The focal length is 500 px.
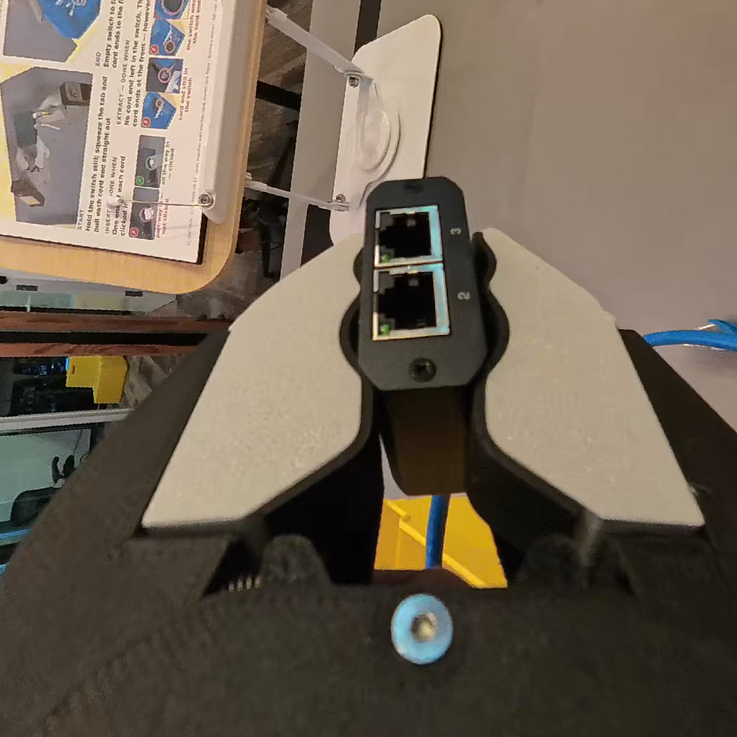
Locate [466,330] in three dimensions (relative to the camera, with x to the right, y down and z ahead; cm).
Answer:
(1.7, -0.7, 8.3)

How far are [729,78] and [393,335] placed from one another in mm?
270

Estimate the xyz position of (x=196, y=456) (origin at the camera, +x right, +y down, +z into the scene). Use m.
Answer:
(-0.023, 0.011, 0.077)

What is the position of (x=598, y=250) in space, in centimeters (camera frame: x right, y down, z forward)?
(14.6, -7.6, 29.3)

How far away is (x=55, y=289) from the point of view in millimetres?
3726

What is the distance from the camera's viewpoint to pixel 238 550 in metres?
0.069

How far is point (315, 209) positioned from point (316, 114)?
128 millimetres

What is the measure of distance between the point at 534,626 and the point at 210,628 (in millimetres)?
32

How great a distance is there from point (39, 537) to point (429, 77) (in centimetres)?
46.1

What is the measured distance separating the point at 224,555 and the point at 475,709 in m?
0.032

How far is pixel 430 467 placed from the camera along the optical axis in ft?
0.331

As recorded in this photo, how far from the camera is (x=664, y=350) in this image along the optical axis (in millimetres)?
265

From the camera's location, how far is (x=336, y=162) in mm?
575

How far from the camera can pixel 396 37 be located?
456 mm

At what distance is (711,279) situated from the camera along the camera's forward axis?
0.785ft

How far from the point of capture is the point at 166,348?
2.695m

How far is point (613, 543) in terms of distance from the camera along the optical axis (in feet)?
0.204

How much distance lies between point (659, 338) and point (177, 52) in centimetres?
40.1
